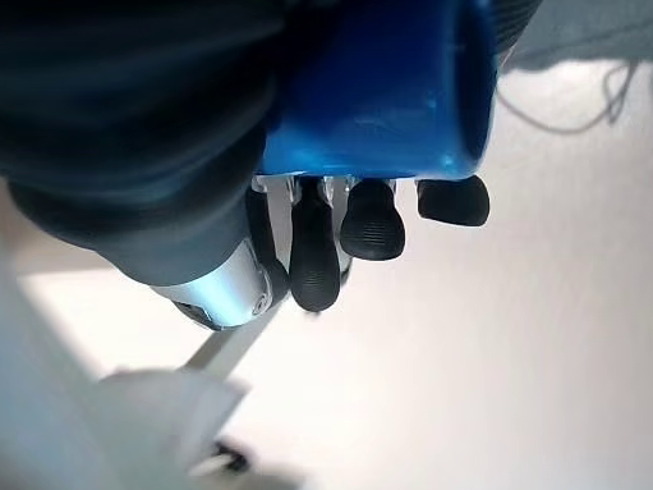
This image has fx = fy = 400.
1. Estimate how far from the lens point 265,193 is. Report lengths in centimetres.
Estimated at 12.3 cm.
2. Estimate how far from the lens point 461,250 is. Report lengths in centimetres.
Estimated at 59.6 cm.
3. Estimate how far from the lens point 573,356 is. Report lengths in centimetres.
Estimated at 59.2 cm.
